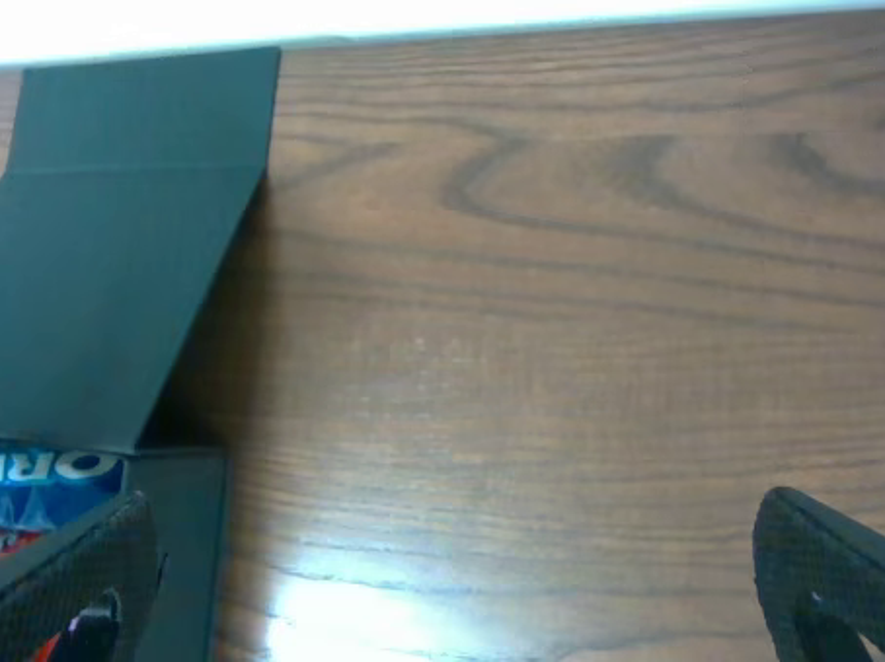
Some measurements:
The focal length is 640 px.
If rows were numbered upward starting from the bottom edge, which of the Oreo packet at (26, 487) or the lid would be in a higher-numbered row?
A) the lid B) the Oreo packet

A

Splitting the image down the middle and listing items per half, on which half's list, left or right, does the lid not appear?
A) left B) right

B

